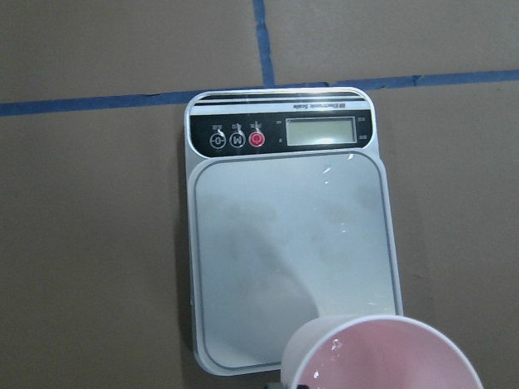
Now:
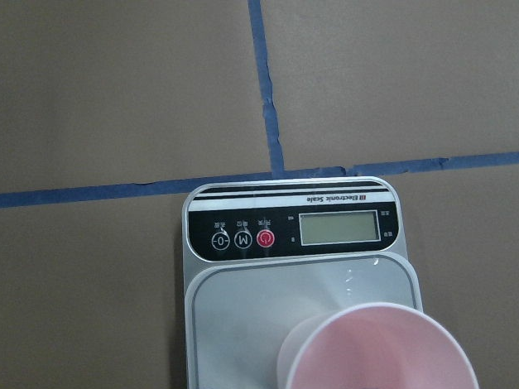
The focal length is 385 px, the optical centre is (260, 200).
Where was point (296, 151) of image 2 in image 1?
[285, 68]
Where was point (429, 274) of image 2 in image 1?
[399, 176]
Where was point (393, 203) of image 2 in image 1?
[369, 110]
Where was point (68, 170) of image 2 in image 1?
[83, 82]
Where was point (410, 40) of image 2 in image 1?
out of view
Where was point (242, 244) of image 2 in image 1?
[236, 144]
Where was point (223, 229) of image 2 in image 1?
[220, 131]
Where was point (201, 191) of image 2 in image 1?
[201, 98]
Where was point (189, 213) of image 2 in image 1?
[190, 116]
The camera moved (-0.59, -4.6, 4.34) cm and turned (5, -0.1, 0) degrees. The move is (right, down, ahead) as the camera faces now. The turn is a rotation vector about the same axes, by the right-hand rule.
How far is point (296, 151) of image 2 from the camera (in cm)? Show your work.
Match in image 1: (285, 68)
Lens distortion: small
With the camera's turn undone = (285, 68) rotated by (-5, 0.1, 0) degrees = (285, 105)
Disparity in y = 105 - 151 = -46 px
Pixels from centre = 105 - 200 = -95 px
Depth = (focal length * move down - pixels from centre * move ahead) / disparity = (385 * (-4.6) - (-95) * 4.34) / (-46) = (-1771 - (-412.3)) / (-46) = -1358.7 / (-46) = 29.5 cm
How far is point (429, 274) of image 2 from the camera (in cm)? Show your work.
Match in image 1: (399, 176)
Lens distortion: small
With the camera's turn undone = (399, 176) rotated by (-5, 0.1, 0) degrees = (400, 210)
Disparity in y = 210 - 274 = -64 px
Pixels from centre = 210 - 200 = 10 px
Depth = (focal length * move down - pixels from centre * move ahead) / disparity = (385 * (-4.6) - 10 * 4.34) / (-64) = (-1771 - 43.4) / (-64) = -1814.4 / (-64) = 28.4 cm
